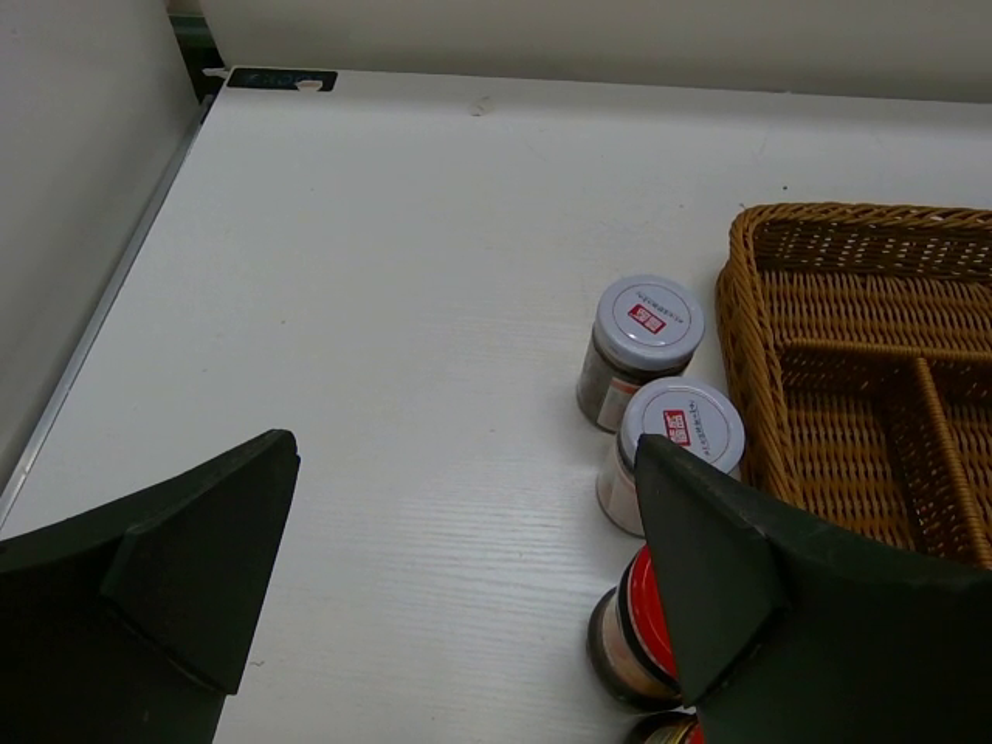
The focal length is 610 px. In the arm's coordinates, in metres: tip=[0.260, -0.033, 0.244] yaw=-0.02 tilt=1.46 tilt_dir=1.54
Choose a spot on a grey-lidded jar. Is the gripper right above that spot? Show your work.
Grey-lidded jar: pixel (648, 326)
Going straight down, the gripper lands at: (463, 631)
Offset right in the picture ≈ 0.101 m
Offset up in the picture ≈ 0.144 m
Picture right, in the arm's axes = (cos(yaw), sin(yaw)) = (cos(-0.02), sin(-0.02)) = (1.000, -0.020)
Picture up, in the arm's axes = (-sin(yaw), cos(yaw)) = (0.020, 1.000)
Move = offset right · picture right + offset up · picture up = 0.101 · (1.000, -0.020) + 0.144 · (0.020, 1.000) = (0.104, 0.142) m
New position = tip + move = (0.260, -0.033) + (0.104, 0.142) = (0.364, 0.109) m
Distance to move = √(0.104² + 0.142²) = 0.176 m
Lined up (within 0.02 m)? 0.176 ≥ 0.02, so no
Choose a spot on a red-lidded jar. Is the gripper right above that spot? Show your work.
Red-lidded jar: pixel (628, 644)
Going straight down, the gripper lands at: (463, 631)
Offset right in the picture ≈ 0.067 m
Offset up in the picture ≈ -0.024 m
Picture right, in the arm's axes = (cos(yaw), sin(yaw)) = (cos(-0.02), sin(-0.02)) = (1.000, -0.020)
Picture up, in the arm's axes = (-sin(yaw), cos(yaw)) = (0.020, 1.000)
Move = offset right · picture right + offset up · picture up = 0.067 · (1.000, -0.020) + (-0.024) · (0.020, 1.000) = (0.067, -0.025) m
New position = tip + move = (0.260, -0.033) + (0.067, -0.025) = (0.327, -0.058) m
Distance to move = √(0.067² + (-0.025)²) = 0.072 m
Lined up (within 0.02 m)? 0.072 ≥ 0.02, so no
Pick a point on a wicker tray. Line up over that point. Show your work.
Wicker tray: pixel (856, 306)
Going straight down, the gripper lands at: (463, 631)
Offset right in the picture ≈ 0.293 m
Offset up in the picture ≈ 0.229 m
Picture right, in the arm's axes = (cos(yaw), sin(yaw)) = (cos(-0.02), sin(-0.02)) = (1.000, -0.020)
Picture up, in the arm's axes = (-sin(yaw), cos(yaw)) = (0.020, 1.000)
Move = offset right · picture right + offset up · picture up = 0.293 · (1.000, -0.020) + 0.229 · (0.020, 1.000) = (0.298, 0.223) m
New position = tip + move = (0.260, -0.033) + (0.298, 0.223) = (0.558, 0.190) m
Distance to move = √(0.298² + 0.223²) = 0.372 m
Lined up before moving (within 0.02 m)? 0.372 ≥ 0.02, so no
